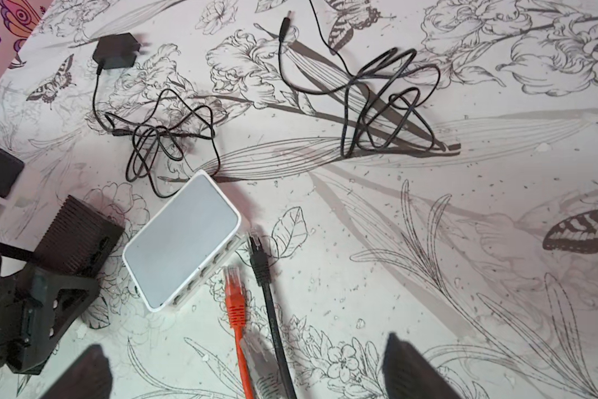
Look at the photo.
Question: From the camera's view, which side of the white switch, left or right, is nearer to the gripper?
Answer: right

Question: Which direction, right or left, in the camera's frame, would you tell someone to slide the gripper so it sits level with the white switch side to side?
Answer: left

